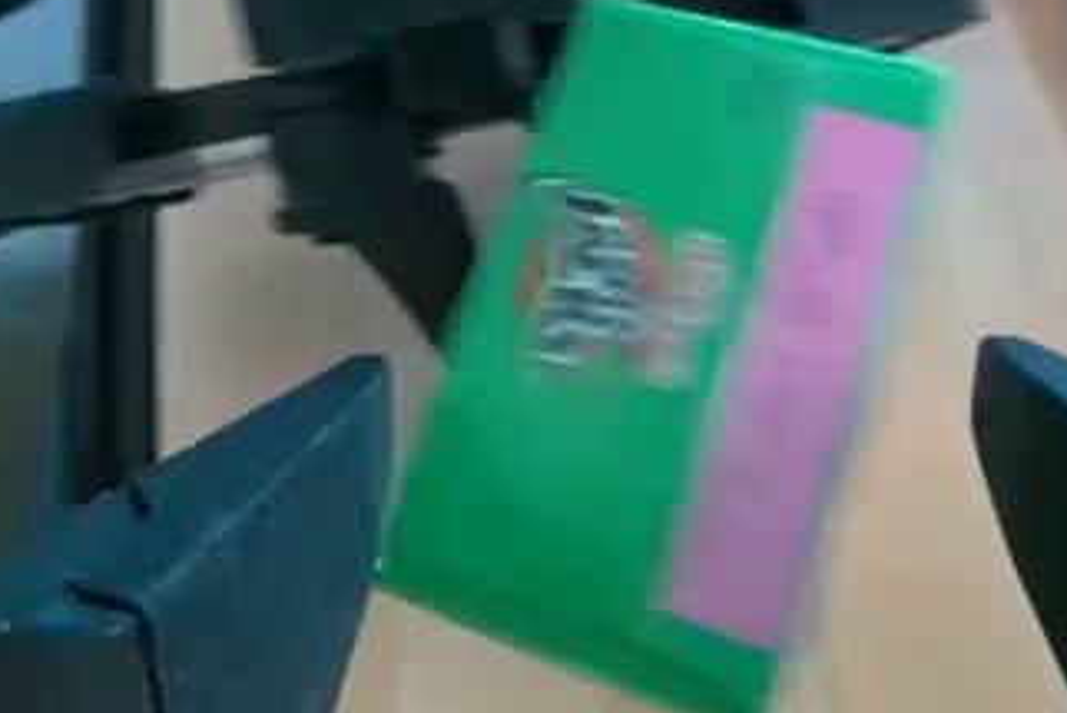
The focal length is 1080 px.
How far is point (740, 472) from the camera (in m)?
0.109
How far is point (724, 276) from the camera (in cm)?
11.6
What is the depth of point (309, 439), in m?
0.083
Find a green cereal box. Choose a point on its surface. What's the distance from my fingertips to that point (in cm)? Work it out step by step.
Where the fingertips would meet: pixel (689, 383), depth ≈ 10.9 cm
Green cereal box: pixel (680, 296), depth ≈ 11.6 cm
Forward = object depth − fingertip depth = 11.6 − 10.9 = 0.7 cm
Right of the fingertips ≈ 0.0 cm
Down from the fingertips ≈ -0.8 cm
Total distance = √(forward² + right² + down²) = √(0.7² + 0.0² + (-0.8)²) = 1.1 cm
